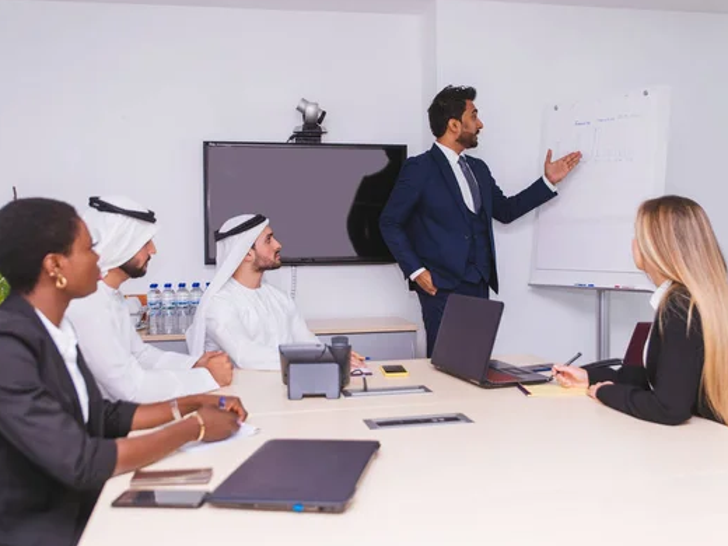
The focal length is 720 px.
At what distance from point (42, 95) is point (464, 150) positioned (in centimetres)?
254

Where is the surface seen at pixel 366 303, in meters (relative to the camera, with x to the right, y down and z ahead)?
(0.01, 0.20, 4.70)

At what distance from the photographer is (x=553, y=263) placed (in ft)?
14.4

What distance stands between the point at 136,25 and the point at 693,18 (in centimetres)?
358

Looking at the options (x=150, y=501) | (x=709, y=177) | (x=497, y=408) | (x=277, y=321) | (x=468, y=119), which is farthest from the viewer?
(x=709, y=177)

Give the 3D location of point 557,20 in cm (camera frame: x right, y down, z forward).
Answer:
(123, -160, 455)

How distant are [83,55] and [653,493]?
4.13m

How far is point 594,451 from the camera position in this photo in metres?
1.67

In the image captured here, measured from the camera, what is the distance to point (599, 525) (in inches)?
48.9

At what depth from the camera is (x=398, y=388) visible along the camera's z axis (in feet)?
7.87

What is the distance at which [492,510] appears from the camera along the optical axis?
132 cm

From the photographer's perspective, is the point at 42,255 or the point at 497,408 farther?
the point at 497,408

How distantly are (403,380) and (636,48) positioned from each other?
3.24 meters

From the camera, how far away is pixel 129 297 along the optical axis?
171 inches

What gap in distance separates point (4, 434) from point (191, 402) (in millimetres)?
610

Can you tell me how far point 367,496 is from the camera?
140 centimetres

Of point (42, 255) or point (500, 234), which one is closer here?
point (42, 255)

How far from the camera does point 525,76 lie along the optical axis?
453 cm

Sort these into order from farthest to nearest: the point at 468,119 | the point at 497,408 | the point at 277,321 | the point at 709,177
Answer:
1. the point at 709,177
2. the point at 468,119
3. the point at 277,321
4. the point at 497,408

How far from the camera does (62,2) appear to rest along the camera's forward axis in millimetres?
4334

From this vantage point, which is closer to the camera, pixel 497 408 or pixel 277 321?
pixel 497 408

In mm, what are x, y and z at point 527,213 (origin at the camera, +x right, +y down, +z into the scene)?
(1027, -375, 4525)

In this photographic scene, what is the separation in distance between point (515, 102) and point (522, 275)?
42.8 inches
